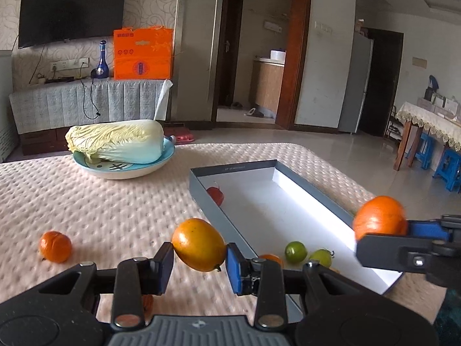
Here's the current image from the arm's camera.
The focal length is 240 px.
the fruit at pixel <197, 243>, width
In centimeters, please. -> 3.6
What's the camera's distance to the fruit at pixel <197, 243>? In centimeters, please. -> 14.2
